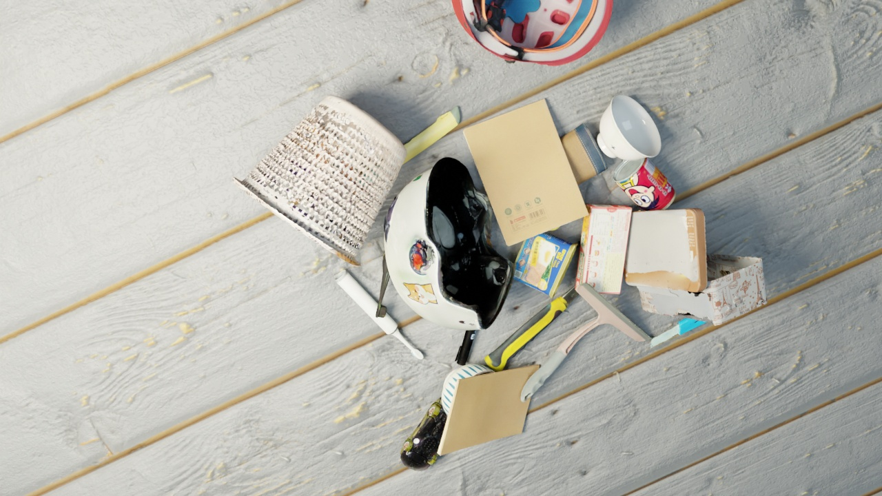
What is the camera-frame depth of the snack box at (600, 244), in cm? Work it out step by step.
Opposite edges: (611, 205), (599, 293)
Physical size across the view ≈ 15.4 cm
Size in the image = √((611 − 599)² + (293 − 205)²) = 89 px
Focal length ≈ 630 px
Depth = focal length × physical size ÷ size in the image = 630 × 15.4 ÷ 89 = 109.0 cm
